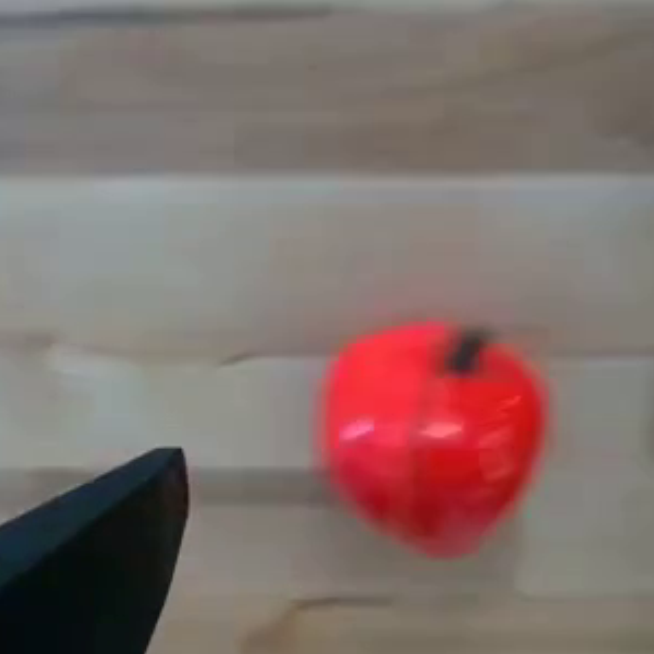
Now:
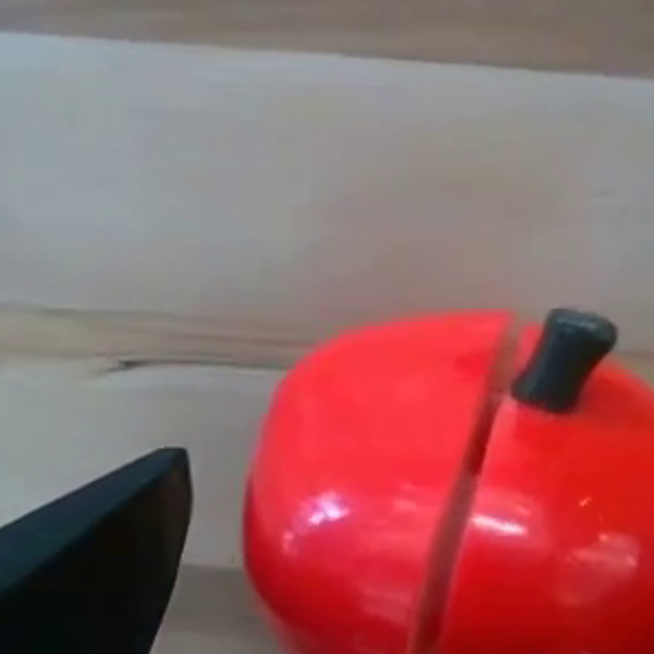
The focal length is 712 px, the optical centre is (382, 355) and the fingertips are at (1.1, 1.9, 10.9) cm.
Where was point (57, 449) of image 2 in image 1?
[200, 410]
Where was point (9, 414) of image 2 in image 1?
[169, 392]
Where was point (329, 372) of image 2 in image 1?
[351, 362]
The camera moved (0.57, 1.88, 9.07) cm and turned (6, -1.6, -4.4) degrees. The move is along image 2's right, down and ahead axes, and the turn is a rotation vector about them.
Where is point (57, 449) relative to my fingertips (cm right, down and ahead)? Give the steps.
Same point in image 1: (200, 410)
Lens distortion: small
With the camera's turn undone = (200, 410) rotated by (-6, 1.6, 4.4) degrees = (212, 472)
Disparity in x = 212 - 57 = 155 px
Pixels from centre = 212 - 382 = -170 px
Depth = (focal length * move right - pixels from centre * move ahead) / disparity = (712 * 0.57 - (-170) * 9.07) / 155 = (405.84 - (-1541.9)) / 155 = 1947.74 / 155 = 12.6 cm
Right of the camera = (x - centre x) * depth / focal length = (57 - 382) * 12.6 / 712 = -5.8 cm
Down from the camera = (y - centre y) * depth / focal length = (449 - 355) * 12.6 / 712 = 1.7 cm
From the fingertips = (right, down, depth) - fingertips = (-5.8, 1.7, 12.6) - (1.1, 1.9, 10.9) = (-6.9, -0.2, 1.7) cm
Would the fingertips close on that exact spot? no
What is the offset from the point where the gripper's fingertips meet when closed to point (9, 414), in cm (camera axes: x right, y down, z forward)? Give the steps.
Same point in image 1: (169, 392)
Lens distortion: small
With the camera's turn undone = (169, 392) rotated by (-6, 1.6, 4.4) degrees = (183, 451)
Disparity in x = 183 - 9 = 174 px
Pixels from centre = 183 - 382 = -199 px
Depth = (focal length * move right - pixels from centre * move ahead) / disparity = (712 * 0.57 - (-199) * 9.07) / 174 = (405.84 - (-1804.93)) / 174 = 2210.77 / 174 = 12.7 cm
Right of the camera = (x - centre x) * depth / focal length = (9 - 382) * 12.7 / 712 = -6.7 cm
Down from the camera = (y - centre y) * depth / focal length = (414 - 355) * 12.7 / 712 = 1.1 cm
From the fingertips = (right, down, depth) - fingertips = (-6.7, 1.1, 12.7) - (1.1, 1.9, 10.9) = (-7.8, -0.8, 1.8) cm
Would the fingertips close on that exact spot? no
